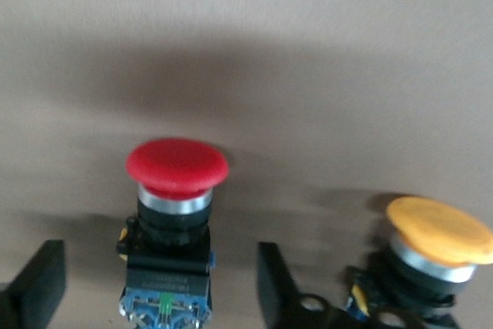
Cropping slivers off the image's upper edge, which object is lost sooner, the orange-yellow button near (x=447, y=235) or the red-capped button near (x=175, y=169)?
the red-capped button

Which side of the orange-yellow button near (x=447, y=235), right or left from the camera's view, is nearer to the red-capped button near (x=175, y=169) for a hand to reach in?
left

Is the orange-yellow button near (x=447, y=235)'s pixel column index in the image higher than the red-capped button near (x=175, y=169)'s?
yes

